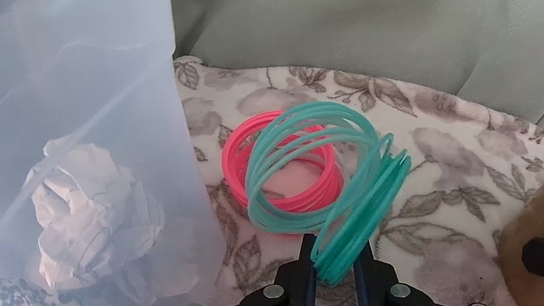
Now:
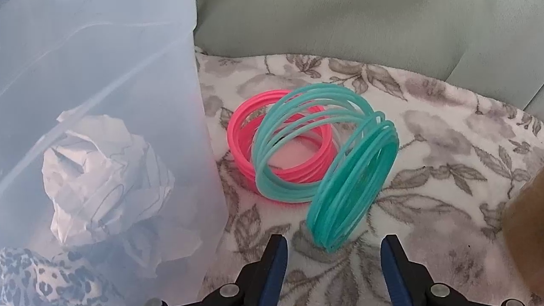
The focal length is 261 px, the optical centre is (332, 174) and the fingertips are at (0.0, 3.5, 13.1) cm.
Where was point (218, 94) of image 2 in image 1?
[217, 110]
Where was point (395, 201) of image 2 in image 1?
[404, 231]
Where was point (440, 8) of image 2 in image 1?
[450, 15]
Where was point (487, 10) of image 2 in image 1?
[500, 17]
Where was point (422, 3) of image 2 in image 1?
[431, 10]
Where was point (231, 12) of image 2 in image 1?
[231, 21]
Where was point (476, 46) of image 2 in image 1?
[488, 56]
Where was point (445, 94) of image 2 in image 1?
[456, 109]
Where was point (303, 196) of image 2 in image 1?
[305, 226]
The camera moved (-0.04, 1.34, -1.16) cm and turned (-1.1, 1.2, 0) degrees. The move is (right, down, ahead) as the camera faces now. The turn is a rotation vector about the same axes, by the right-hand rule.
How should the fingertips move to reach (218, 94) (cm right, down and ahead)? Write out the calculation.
In image 1: (217, 110)
Lens distortion: too large to triangulate
Depth ≈ 21.7 cm
Right of the camera ≈ -10.5 cm
Down from the camera ≈ -7.4 cm
From the fingertips = (right, down, depth) - fingertips = (-10.5, -7.4, 21.7) - (0.0, 3.5, 13.1) = (-10.5, -10.9, 8.6) cm
Would the fingertips close on that exact spot? no
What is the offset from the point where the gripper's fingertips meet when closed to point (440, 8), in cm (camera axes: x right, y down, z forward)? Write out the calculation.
In image 1: (450, 15)
Lens distortion: too large to triangulate
Depth ≈ 19.3 cm
Right of the camera ≈ 10.2 cm
Down from the camera ≈ -15.7 cm
From the fingertips = (right, down, depth) - fingertips = (10.2, -15.7, 19.3) - (0.0, 3.5, 13.1) = (10.2, -19.2, 6.2) cm
Would the fingertips close on that exact spot? no
